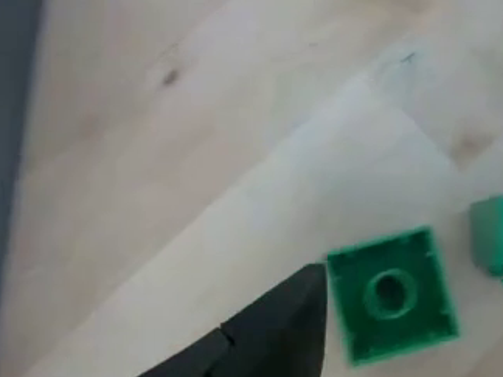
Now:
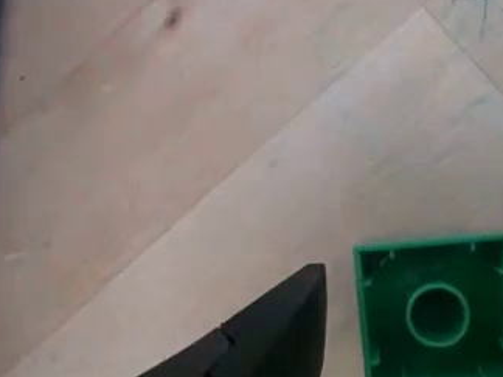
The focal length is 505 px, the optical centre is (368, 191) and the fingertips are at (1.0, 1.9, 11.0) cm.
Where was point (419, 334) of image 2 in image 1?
[375, 312]
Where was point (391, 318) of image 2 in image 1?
[354, 301]
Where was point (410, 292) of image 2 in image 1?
[368, 280]
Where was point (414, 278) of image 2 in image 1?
[371, 268]
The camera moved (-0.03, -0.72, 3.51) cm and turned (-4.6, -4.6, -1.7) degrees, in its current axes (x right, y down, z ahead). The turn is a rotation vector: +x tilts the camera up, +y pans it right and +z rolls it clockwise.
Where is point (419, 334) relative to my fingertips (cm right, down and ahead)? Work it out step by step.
Same point in image 1: (375, 312)
Lens distortion: small
Without the rotation = (375, 312) rotated by (4.6, 4.6, 1.7) degrees = (412, 271)
Shift in y = 271 - 334 = -63 px
Pixels from centre = 271 - 191 = 80 px
Depth = (focal length × move down - pixels from centre × move ahead) / shift = (505 × (-0.72) - 80 × 3.51) / (-63) = (-363.6 - 280.8) / (-63) = -644.4 / (-63) = 10.2 cm
Right of the camera = (x - centre x) × depth / focal length = (419 - 368) × 10.2 / 505 = 1.0 cm
Down from the camera = (y - centre y) × depth / focal length = (334 - 191) × 10.2 / 505 = 2.9 cm
Offset = (right, down, depth) - fingertips = (1.0, 2.9, 10.2) - (1.0, 1.9, 11.0) = (0.0, 1.0, -0.8) cm
Between the fingers? yes
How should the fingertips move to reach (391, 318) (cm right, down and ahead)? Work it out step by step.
Same point in image 1: (354, 301)
Lens distortion: small
Without the rotation = (354, 301) rotated by (4.6, 4.6, 1.7) degrees = (392, 259)
Shift in y = 259 - 318 = -59 px
Pixels from centre = 259 - 191 = 68 px
Depth = (focal length × move down - pixels from centre × move ahead) / shift = (505 × (-0.72) - 68 × 3.51) / (-59) = (-363.6 - 238.68) / (-59) = -602.28 / (-59) = 10.2 cm
Right of the camera = (x - centre x) × depth / focal length = (391 - 368) × 10.2 / 505 = 0.5 cm
Down from the camera = (y - centre y) × depth / focal length = (318 - 191) × 10.2 / 505 = 2.6 cm
Offset = (right, down, depth) - fingertips = (0.5, 2.6, 10.2) - (1.0, 1.9, 11.0) = (-0.5, 0.7, -0.8) cm
Between the fingers? yes
